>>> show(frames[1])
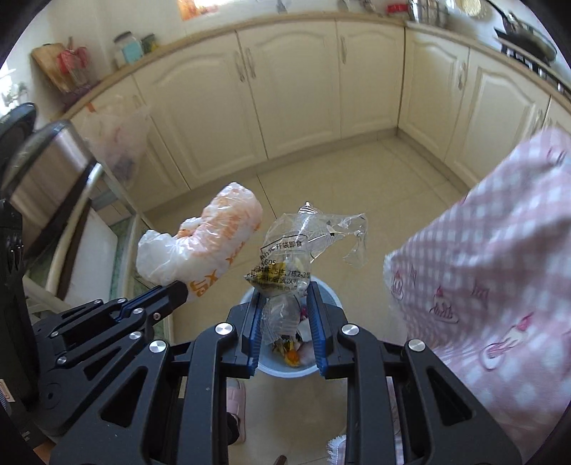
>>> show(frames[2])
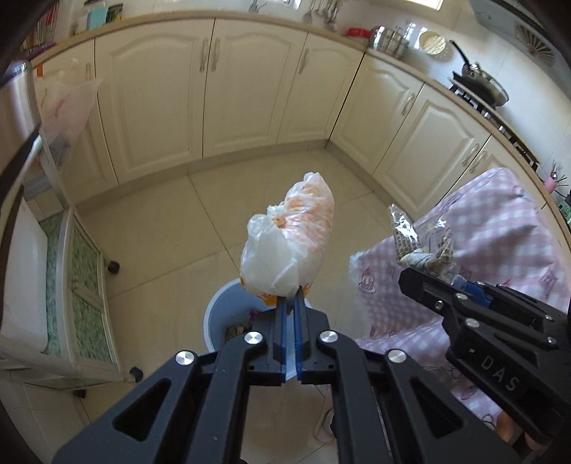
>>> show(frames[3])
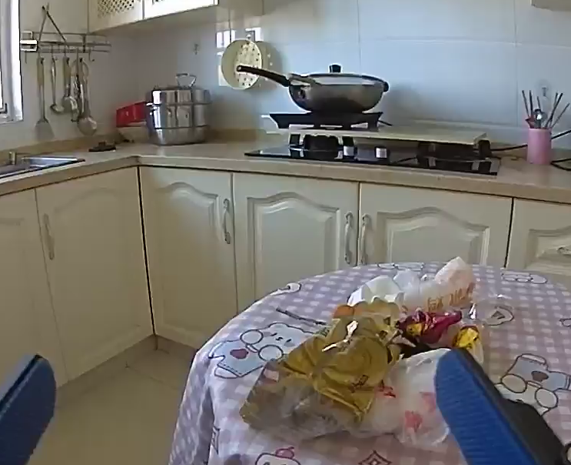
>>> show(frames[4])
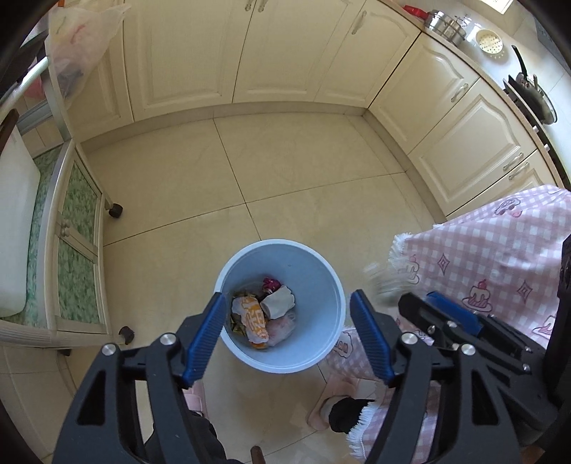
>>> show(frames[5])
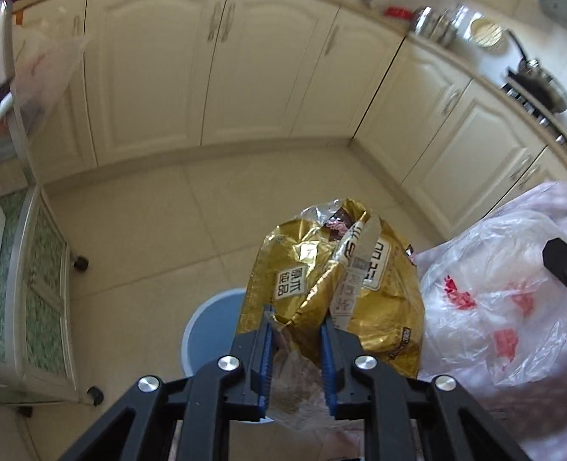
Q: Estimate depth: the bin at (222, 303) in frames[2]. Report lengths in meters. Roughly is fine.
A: 0.47 meters
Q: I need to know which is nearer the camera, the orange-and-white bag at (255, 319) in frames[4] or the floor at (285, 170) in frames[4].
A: the orange-and-white bag
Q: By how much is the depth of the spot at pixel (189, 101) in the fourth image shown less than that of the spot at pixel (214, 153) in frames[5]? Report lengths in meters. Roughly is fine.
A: 0.38 meters
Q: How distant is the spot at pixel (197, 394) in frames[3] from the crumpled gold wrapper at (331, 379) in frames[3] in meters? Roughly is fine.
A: 0.24 meters
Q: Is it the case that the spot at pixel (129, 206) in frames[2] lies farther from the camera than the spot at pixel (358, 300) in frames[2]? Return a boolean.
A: true
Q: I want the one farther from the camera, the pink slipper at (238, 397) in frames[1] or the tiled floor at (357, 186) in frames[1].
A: the tiled floor
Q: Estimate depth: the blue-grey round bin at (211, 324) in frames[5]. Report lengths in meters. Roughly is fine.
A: 0.48 meters
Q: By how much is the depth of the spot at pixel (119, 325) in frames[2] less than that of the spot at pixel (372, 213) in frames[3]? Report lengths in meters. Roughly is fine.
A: 0.70 meters
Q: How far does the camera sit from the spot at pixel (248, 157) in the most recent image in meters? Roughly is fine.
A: 1.16 meters
